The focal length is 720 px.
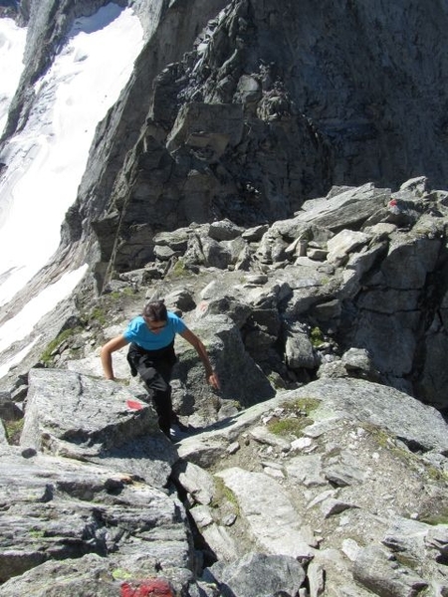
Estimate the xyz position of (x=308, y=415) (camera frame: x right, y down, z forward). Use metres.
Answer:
(1.09, 1.52, 9.37)

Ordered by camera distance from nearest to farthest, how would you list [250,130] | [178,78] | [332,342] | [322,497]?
[322,497], [332,342], [250,130], [178,78]

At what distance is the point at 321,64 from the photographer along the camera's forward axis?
188ft

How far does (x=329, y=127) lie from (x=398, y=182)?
6.73 meters

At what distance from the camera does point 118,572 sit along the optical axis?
16.6ft

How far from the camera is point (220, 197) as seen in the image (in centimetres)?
3700

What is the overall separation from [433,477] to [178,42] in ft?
190

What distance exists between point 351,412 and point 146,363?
2770mm

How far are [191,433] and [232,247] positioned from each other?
35.0 feet

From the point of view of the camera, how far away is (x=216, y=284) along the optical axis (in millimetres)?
16297

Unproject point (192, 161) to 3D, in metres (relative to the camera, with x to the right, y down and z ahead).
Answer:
(-1.62, -7.09, 37.34)

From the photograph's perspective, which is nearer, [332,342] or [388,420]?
[388,420]

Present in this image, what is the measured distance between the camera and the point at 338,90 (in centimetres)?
5672

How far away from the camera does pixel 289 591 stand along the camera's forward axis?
6113 mm

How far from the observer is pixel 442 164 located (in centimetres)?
5788

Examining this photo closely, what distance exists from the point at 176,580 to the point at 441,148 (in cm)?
5841

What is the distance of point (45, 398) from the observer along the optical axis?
8086 millimetres

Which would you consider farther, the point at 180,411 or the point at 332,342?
the point at 332,342

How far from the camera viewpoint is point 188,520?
280 inches

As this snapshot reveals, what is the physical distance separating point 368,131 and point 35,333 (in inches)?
1192

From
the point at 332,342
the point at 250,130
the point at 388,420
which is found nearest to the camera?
the point at 388,420

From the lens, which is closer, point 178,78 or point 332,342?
point 332,342

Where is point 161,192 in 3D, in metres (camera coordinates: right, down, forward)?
(-3.06, -5.22, 35.50)
